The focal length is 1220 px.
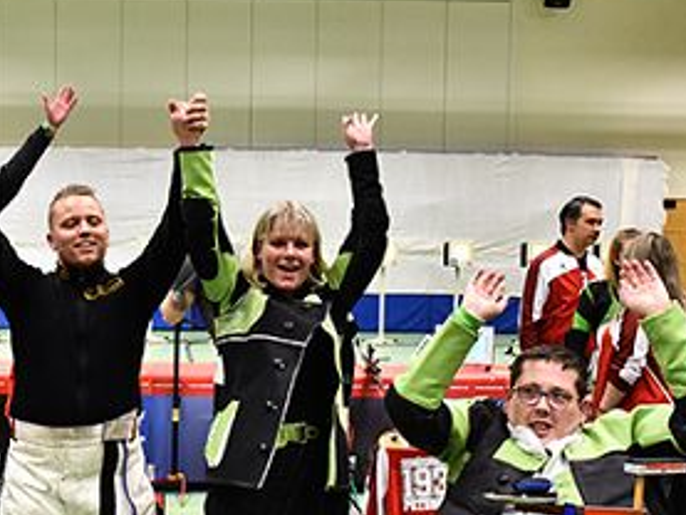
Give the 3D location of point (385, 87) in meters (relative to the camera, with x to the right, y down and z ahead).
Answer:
(0.51, -2.16, 16.00)

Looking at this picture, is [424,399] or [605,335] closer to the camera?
[424,399]

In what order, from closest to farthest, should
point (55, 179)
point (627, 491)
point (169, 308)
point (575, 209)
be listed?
point (627, 491) < point (169, 308) < point (575, 209) < point (55, 179)

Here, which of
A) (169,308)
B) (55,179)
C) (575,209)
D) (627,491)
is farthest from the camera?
(55,179)

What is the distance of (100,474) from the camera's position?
9.83 ft

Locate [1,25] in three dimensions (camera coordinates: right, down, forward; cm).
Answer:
(-435, -296, 1535)

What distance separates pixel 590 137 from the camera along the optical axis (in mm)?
16402

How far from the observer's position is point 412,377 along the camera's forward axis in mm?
2695

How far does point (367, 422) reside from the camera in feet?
20.4

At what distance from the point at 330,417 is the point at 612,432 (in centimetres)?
67

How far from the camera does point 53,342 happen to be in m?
2.99

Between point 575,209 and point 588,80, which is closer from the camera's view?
point 575,209

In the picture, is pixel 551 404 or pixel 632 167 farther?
pixel 632 167

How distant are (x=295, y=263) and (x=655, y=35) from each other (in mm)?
14317

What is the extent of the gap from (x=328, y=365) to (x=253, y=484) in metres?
0.36

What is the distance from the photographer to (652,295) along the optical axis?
104 inches

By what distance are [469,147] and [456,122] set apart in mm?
363

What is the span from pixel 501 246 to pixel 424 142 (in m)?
1.92

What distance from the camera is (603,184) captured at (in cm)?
1524

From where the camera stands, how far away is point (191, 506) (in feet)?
20.1

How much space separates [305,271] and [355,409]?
3.10 m

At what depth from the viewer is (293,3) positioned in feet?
52.0

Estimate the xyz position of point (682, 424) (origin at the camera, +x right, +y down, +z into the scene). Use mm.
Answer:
(698, 351, 2627)
